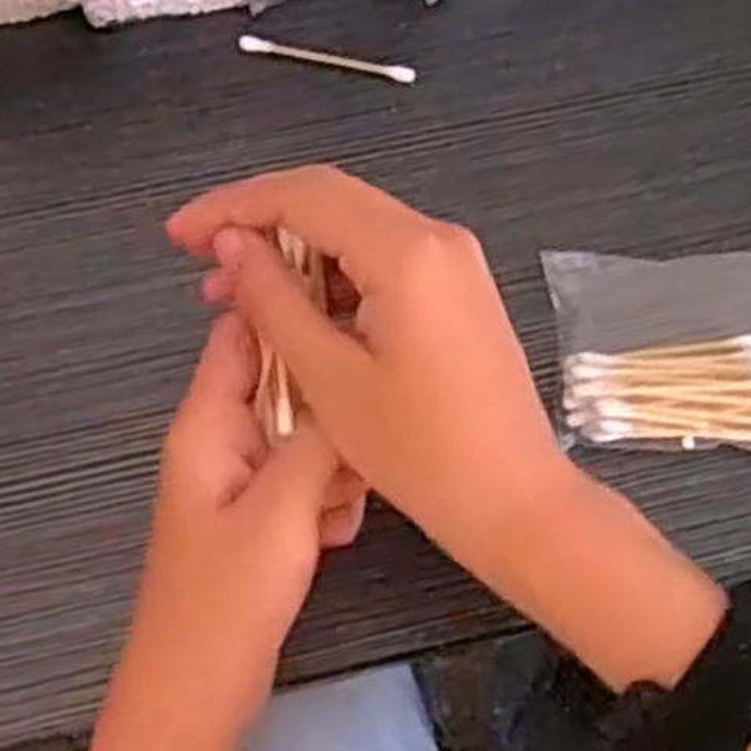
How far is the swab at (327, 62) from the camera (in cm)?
47.5
